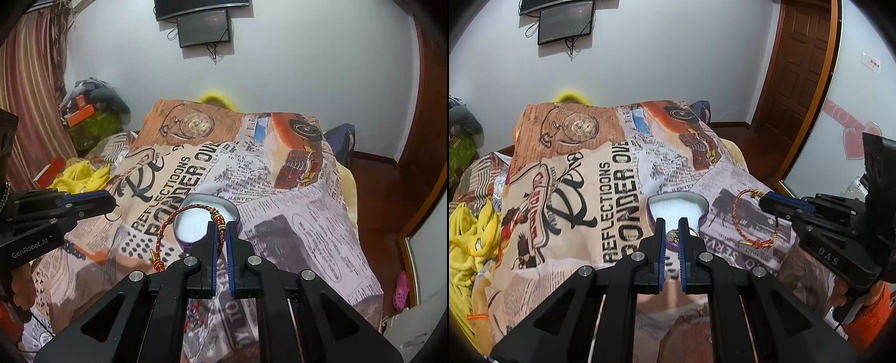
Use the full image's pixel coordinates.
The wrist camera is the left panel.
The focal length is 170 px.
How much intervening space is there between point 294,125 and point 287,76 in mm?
784

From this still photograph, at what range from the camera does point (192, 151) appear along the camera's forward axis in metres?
0.416

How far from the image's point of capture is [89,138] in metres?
1.247

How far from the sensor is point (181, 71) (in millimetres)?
1194

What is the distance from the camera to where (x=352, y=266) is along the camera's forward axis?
170 mm

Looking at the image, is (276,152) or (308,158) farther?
(276,152)

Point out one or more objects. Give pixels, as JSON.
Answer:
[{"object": "red-and-gold braided bracelet", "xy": [179, 216]}]

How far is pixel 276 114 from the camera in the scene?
697 millimetres

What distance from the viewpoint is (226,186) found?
0.334 m

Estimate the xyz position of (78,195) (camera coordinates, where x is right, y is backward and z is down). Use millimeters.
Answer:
(-128, -120, 10)

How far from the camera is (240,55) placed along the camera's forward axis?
1.028 m

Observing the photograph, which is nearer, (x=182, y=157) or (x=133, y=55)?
(x=182, y=157)

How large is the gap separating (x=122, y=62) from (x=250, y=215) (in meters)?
1.778

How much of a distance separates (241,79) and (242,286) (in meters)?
1.416

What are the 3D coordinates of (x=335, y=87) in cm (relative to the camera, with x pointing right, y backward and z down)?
(95.7, -99.4, -78.6)

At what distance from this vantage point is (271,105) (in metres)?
1.262

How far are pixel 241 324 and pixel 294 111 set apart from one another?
4.825 ft

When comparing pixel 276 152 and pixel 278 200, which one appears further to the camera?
pixel 276 152
